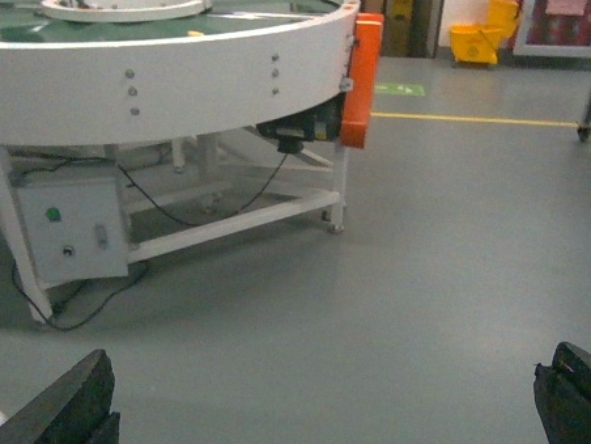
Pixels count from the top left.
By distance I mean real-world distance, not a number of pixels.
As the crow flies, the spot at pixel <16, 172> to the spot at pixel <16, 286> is fifty-four centimetres.
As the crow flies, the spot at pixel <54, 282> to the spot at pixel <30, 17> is ninety centimetres.
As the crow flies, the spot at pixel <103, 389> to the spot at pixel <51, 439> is two centimetres.
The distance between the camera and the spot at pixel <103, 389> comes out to nine centimetres.
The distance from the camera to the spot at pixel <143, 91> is one hundred twenty-six centimetres.
